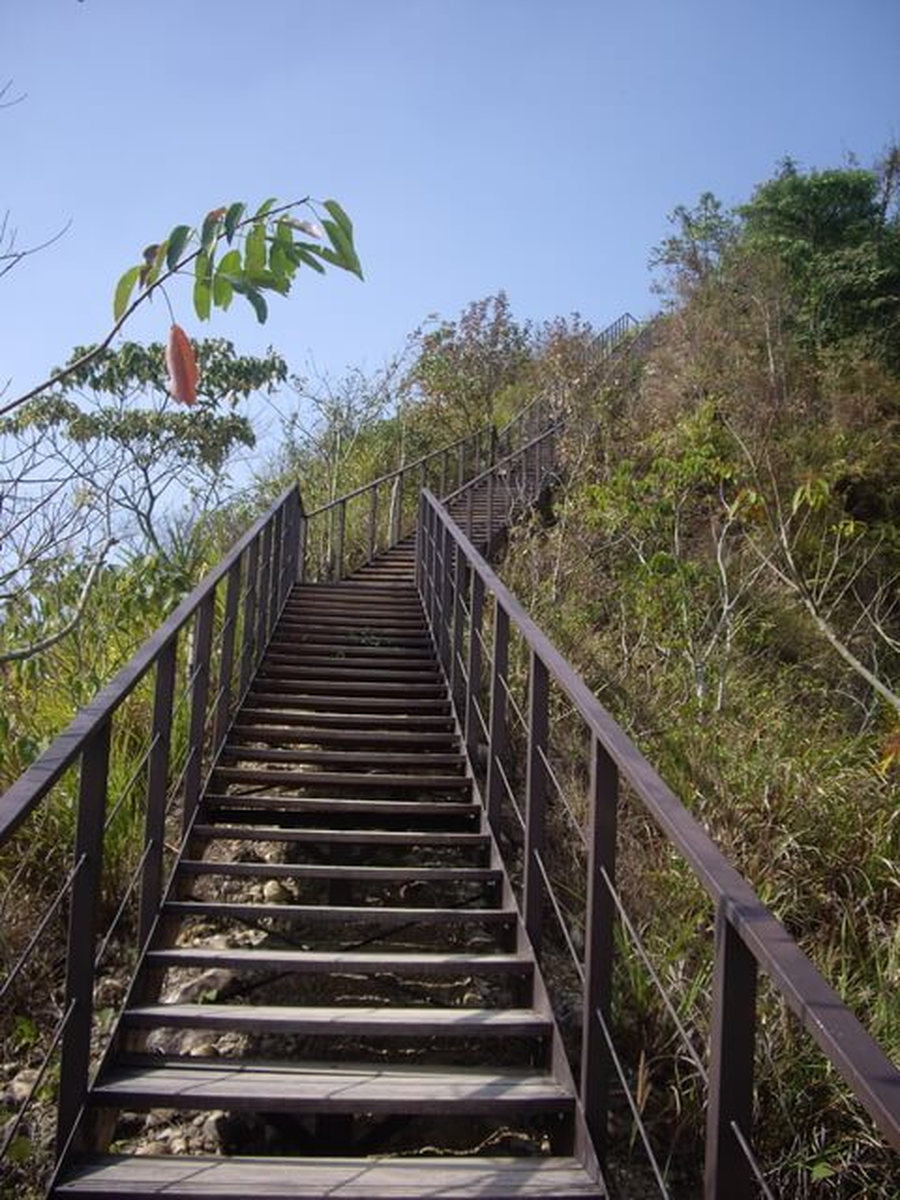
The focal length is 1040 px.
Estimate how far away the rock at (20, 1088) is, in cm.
301.6
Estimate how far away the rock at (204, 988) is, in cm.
348.4
